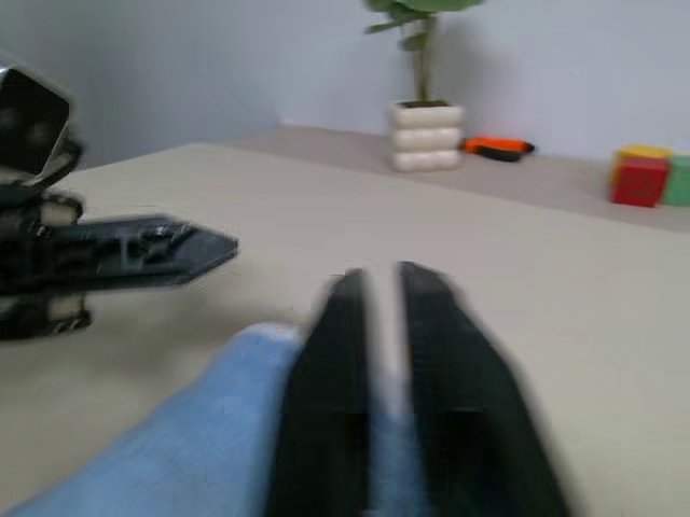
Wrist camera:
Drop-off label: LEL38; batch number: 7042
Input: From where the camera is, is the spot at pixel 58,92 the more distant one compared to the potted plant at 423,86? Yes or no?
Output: No
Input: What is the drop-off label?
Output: The drop-off label is LEL38.
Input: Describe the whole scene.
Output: Dark gripper fingers reach over a pale tabletop, with a blue cloth-like item beneath them and another black robotic gripper at the left. Toward the back are a green plant in a white ridged pot, an orange and black object, and a group of red, yellow and green blocks. A plain pale wall fills the background.
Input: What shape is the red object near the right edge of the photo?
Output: It is shaped like a cube.
